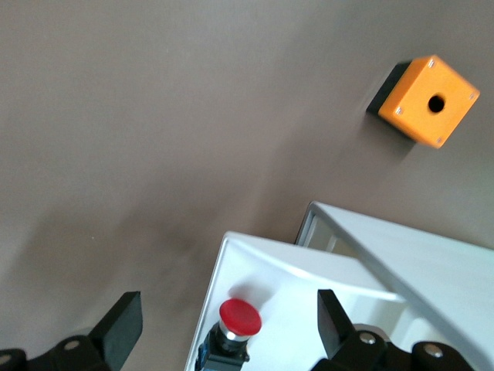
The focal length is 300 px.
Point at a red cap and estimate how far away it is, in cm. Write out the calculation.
Position in the image: (241, 317)
Edges: (224, 302), (256, 333)
Apparent span = √((256 - 224)² + (333 - 302)²) = 45 px
Actual span ≈ 3.6 cm
Depth = focal length · actual span / apparent span = 300 · 3.6 / 45 = 24.0 cm
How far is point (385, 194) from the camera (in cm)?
42.5
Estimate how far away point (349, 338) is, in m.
0.107
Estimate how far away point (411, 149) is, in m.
0.410
